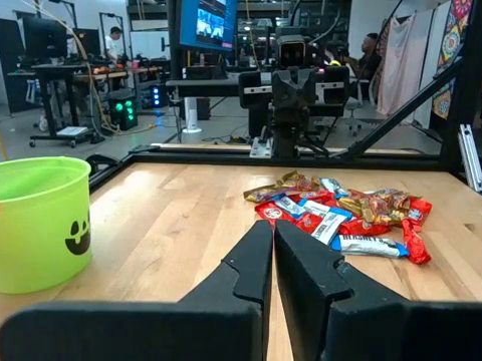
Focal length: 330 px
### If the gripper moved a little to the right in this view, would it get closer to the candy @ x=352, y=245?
yes

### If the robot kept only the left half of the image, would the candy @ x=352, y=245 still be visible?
no

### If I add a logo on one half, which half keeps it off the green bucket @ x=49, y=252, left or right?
right

